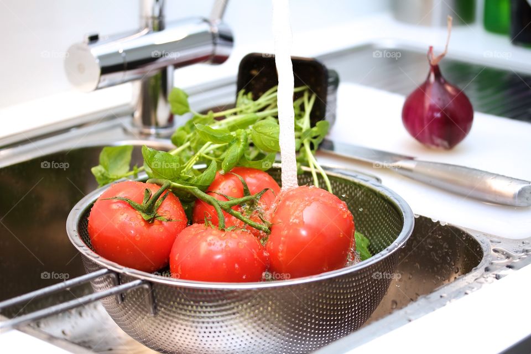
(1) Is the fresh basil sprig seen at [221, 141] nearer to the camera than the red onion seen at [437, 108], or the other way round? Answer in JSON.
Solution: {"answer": "fresh basil sprig"}
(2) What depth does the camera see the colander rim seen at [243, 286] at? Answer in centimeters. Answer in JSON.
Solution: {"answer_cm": 67.1}
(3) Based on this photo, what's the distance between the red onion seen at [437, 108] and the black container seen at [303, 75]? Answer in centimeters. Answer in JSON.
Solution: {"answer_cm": 12.4}
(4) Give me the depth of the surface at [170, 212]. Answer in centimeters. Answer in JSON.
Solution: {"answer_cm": 74.3}
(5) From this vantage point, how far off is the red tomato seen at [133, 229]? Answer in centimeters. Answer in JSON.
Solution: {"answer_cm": 72.7}
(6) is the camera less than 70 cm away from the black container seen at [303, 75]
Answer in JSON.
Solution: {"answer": false}
